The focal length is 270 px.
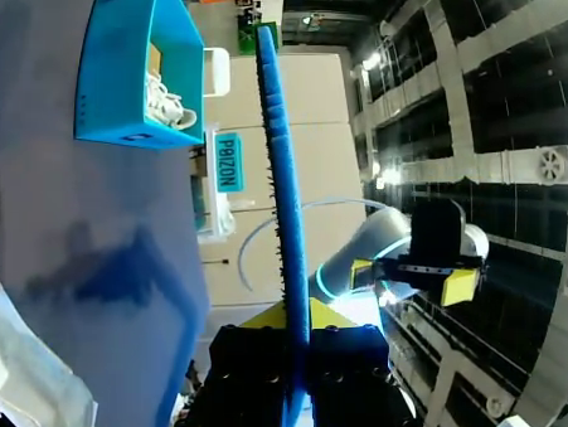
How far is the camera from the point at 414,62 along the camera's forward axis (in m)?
4.818

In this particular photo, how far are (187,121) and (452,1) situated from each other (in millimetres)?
5644

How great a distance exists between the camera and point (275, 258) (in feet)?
7.410

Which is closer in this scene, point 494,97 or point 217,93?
point 217,93

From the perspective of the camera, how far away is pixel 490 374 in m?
3.174

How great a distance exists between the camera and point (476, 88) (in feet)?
11.236

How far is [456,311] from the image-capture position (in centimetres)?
434.8

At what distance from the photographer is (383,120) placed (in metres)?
6.357

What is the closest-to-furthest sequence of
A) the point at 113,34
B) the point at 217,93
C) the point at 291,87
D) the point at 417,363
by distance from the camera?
the point at 113,34
the point at 217,93
the point at 291,87
the point at 417,363

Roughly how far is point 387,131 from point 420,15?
3229 mm

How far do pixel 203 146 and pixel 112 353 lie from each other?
5.172 feet

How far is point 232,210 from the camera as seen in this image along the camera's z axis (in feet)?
7.474

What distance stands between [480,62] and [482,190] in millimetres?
2299

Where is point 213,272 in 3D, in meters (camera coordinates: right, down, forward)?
(-0.603, 0.506, 2.182)

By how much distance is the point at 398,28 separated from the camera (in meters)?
4.872

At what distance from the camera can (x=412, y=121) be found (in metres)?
5.416

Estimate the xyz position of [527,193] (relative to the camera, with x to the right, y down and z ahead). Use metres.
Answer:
(3.731, -0.244, 2.821)

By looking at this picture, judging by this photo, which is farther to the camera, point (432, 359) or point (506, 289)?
point (432, 359)

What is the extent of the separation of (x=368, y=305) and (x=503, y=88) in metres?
4.032

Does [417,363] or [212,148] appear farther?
[417,363]

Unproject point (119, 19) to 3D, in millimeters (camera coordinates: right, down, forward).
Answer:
(-279, -307, 283)

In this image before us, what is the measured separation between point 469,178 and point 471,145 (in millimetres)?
606

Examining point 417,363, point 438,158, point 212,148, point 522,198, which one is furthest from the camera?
point 417,363
